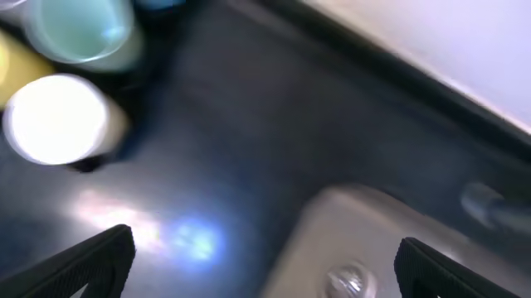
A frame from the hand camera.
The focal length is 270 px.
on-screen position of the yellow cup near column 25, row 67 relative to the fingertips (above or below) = above
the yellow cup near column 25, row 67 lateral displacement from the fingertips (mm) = 212 to the left
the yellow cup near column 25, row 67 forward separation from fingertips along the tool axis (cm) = 15
